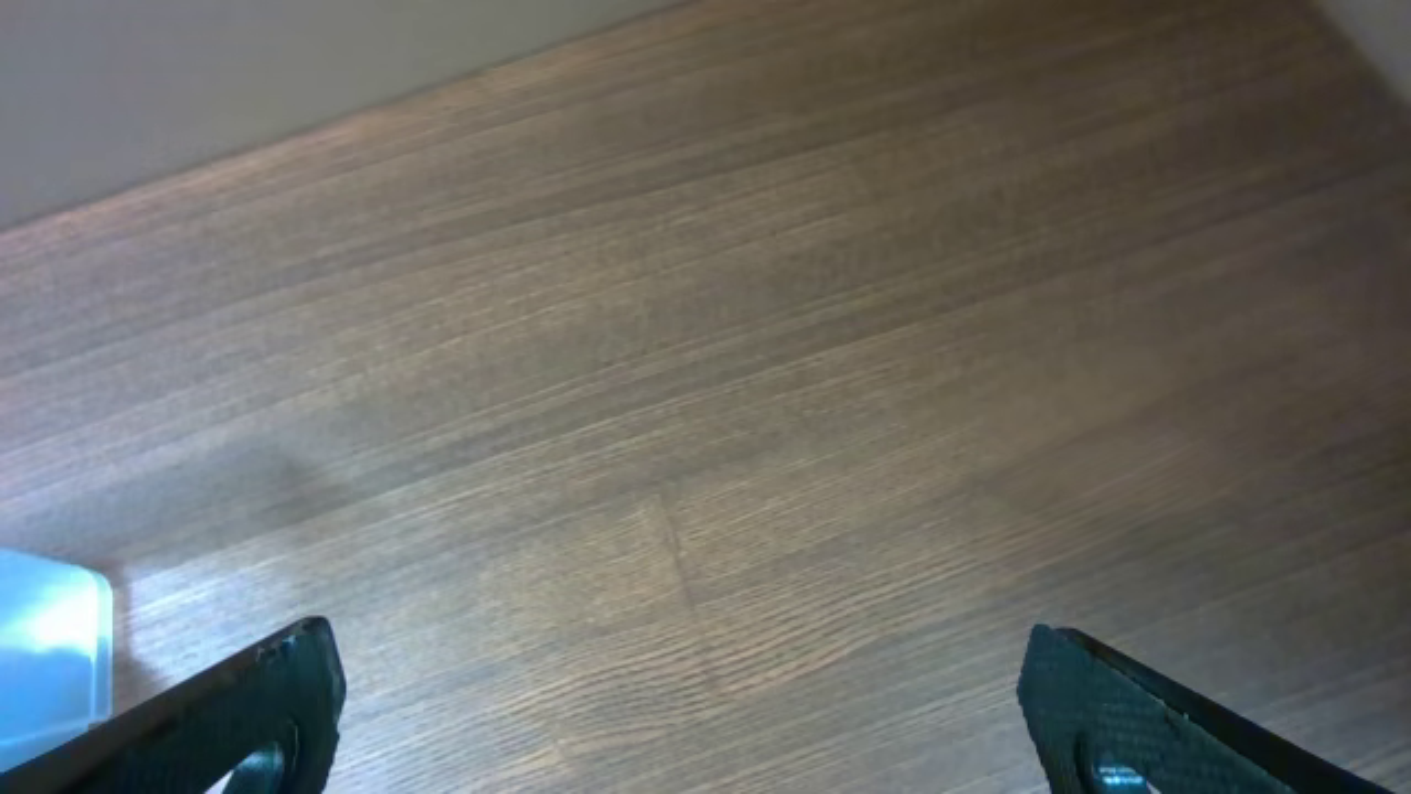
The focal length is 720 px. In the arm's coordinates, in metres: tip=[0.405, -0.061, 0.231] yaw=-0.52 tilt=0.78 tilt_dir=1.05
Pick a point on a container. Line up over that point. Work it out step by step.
Container: at (47, 649)
Going straight down, the gripper lands at: (701, 655)
Gap right in the picture ≈ -0.280 m
Gap up in the picture ≈ 0.000 m
Picture right, in the arm's axes = (cos(yaw), sin(yaw)) = (cos(-0.52), sin(-0.52)) = (0.868, -0.497)
Picture up, in the arm's axes = (-sin(yaw), cos(yaw)) = (0.497, 0.868)
Move = gap right * picture right + gap up * picture up = -0.280 * (0.868, -0.497) + 0.000 * (0.497, 0.868) = (-0.243, 0.139) m
Goal = tip + move = (0.405, -0.061) + (-0.243, 0.139) = (0.162, 0.078) m
Length of the move = sqrt((-0.243)^2 + 0.139^2) = 0.280 m
Lined up to begin with (within 0.02 m)? 0.280 >= 0.02, so no
